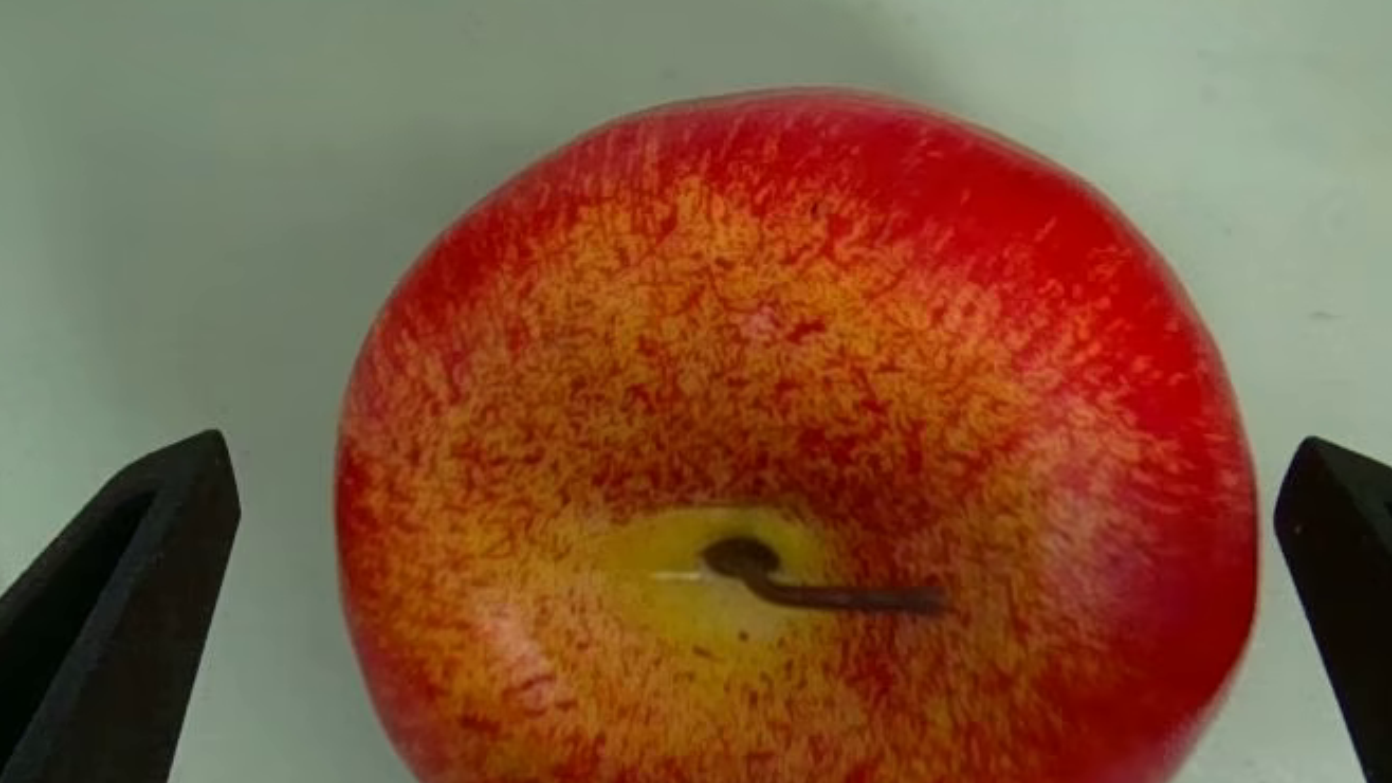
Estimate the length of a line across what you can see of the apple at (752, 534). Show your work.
Real span ≈ 7.1 cm
Edges: (339, 569), (1254, 493)
Apparent span = √((1254 − 339)² + (569 − 493)²) = 918 px
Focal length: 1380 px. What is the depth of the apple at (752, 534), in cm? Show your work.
Distance = focal length × real span / apparent span = 1380 × 7.1 / 918 = 10.7 cm
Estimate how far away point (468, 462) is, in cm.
10.5
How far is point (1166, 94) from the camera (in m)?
0.154
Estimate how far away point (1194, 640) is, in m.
0.100
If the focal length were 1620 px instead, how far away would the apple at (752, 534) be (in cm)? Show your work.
Distance = focal length × real span / apparent span = 1620 × 7.1 / 918 = 12.5 cm
